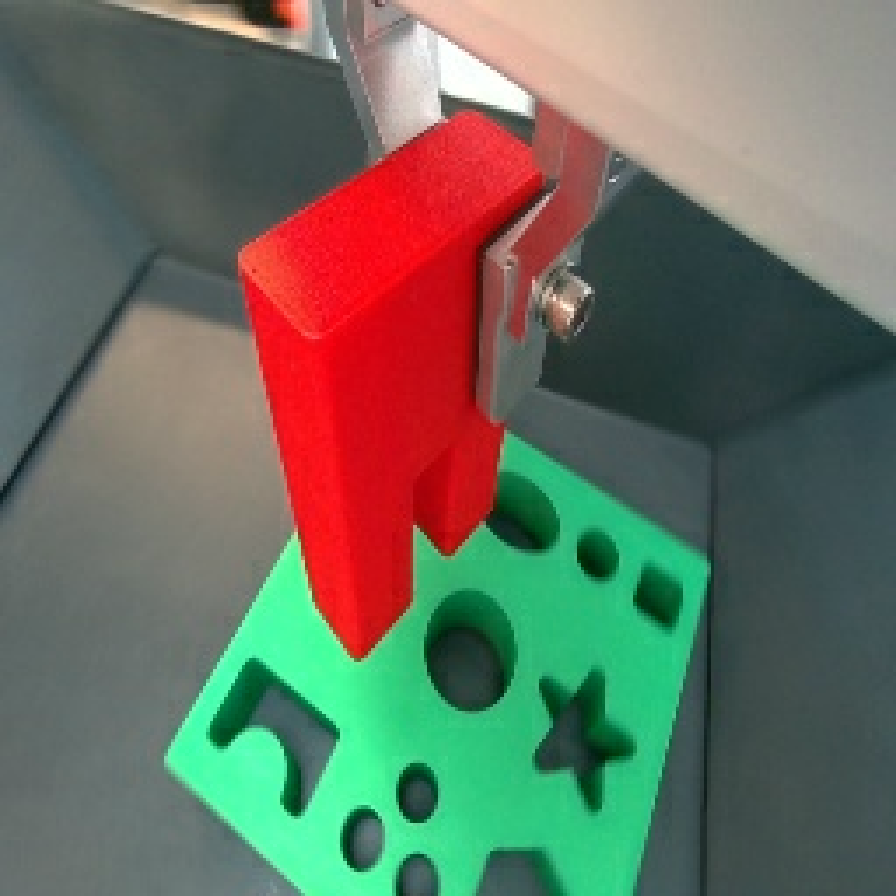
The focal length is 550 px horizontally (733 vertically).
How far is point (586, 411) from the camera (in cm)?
43.7
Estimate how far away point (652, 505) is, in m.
0.407
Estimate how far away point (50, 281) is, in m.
0.422
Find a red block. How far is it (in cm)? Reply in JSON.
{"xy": [365, 302], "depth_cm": 10.3}
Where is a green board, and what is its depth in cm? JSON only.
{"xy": [579, 614], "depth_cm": 32.0}
